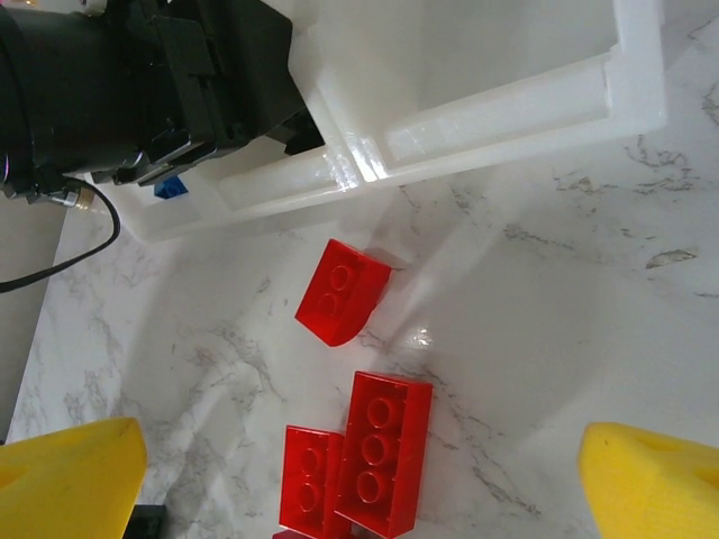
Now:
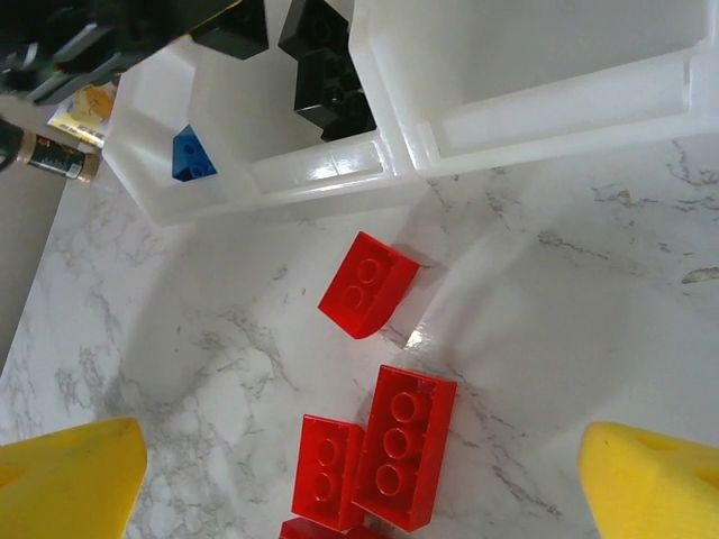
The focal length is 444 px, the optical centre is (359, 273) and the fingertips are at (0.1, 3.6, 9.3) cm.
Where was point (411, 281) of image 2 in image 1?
[385, 285]
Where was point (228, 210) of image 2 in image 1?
[204, 226]
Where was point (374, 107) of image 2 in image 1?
[320, 125]
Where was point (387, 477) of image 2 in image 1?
[366, 485]
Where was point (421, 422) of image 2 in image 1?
[397, 427]
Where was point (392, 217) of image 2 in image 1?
[365, 221]
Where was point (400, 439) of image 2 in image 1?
[377, 445]
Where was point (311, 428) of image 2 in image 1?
[294, 438]
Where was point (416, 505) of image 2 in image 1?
[395, 512]
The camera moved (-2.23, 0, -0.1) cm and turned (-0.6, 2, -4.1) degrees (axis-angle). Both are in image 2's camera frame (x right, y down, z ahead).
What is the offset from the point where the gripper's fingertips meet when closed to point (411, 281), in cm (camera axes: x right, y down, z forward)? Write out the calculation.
Match in image 1: (385, 285)
Lens distortion: small
With the camera's turn undone = (385, 285) rotated by (0.6, -2, 4.1) degrees = (369, 282)
Shift in x = 369 − 411 = -42 px
Pixels from centre = 369 − 359 = 10 px
Depth = (focal length × move right − pixels from centre × move ahead) ÷ shift = (444 × (-2.23) − 10 × (-0.1)) ÷ (-42) = (-990.12 − (-1)) ÷ (-42) = -989.12 ÷ (-42) = 23.6 cm
Right of the camera = (x − centre x) × depth ÷ focal length = (411 − 359) × 23.6 ÷ 444 = 2.8 cm
Down from the camera = (y − centre y) × depth ÷ focal length = (281 − 273) × 23.6 ÷ 444 = 0.4 cm
From the fingertips = (right, down, depth) − fingertips = (2.8, 0.4, 23.6) − (0.1, 3.6, 9.3) = (2.7, -3.2, 14.3) cm
Is that point where the fingertips would close? no
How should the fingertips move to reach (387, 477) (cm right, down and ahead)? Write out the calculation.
Match in image 1: (366, 485)
Lens distortion: small
With the camera's turn undone = (366, 485) rotated by (0.6, -2, 4.1) degrees = (336, 479)
Shift in x = 336 − 387 = -51 px
Pixels from centre = 336 − 359 = -23 px
Depth = (focal length × move right − pixels from centre × move ahead) ÷ shift = (444 × (-2.23) − (-23) × (-0.1)) ÷ (-51) = (-990.12 − 2.3) ÷ (-51) = -992.42 ÷ (-51) = 19.5 cm
Right of the camera = (x − centre x) × depth ÷ focal length = (387 − 359) × 19.5 ÷ 444 = 1.2 cm
Down from the camera = (y − centre y) × depth ÷ focal length = (477 − 273) × 19.5 ÷ 444 = 9.0 cm
From the fingertips = (right, down, depth) − fingertips = (1.2, 9.0, 19.5) − (0.1, 3.6, 9.3) = (1.1, 5.4, 10.2) cm
Is that point where the fingertips would close? no
